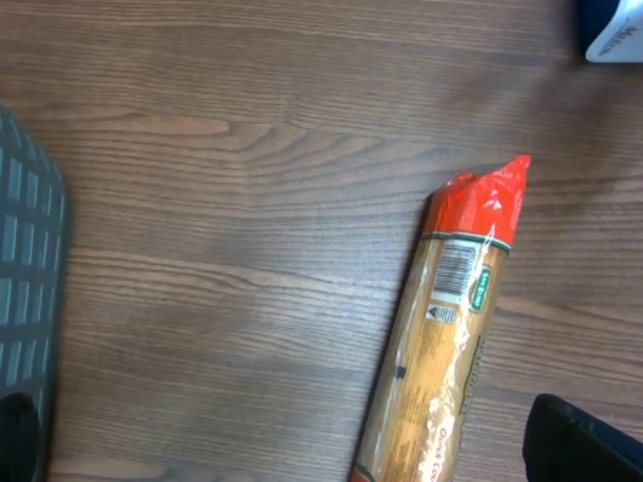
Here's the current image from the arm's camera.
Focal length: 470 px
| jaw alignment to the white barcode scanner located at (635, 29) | 0.278m to the right, then 0.074m up. |
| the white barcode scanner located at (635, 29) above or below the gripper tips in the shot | Above. |
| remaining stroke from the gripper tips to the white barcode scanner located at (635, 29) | 0.325m. |
